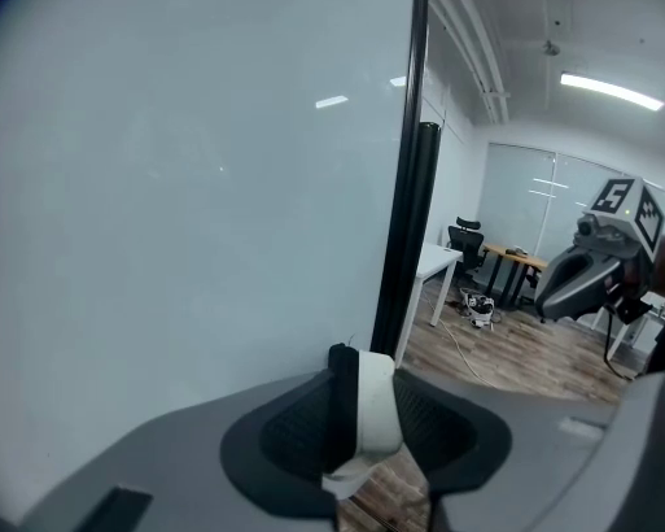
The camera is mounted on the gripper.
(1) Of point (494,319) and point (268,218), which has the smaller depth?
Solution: Point (268,218)
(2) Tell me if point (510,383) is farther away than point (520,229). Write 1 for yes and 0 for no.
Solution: 0
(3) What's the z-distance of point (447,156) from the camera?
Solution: ~204.3cm
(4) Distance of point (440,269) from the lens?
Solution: ~116.6cm
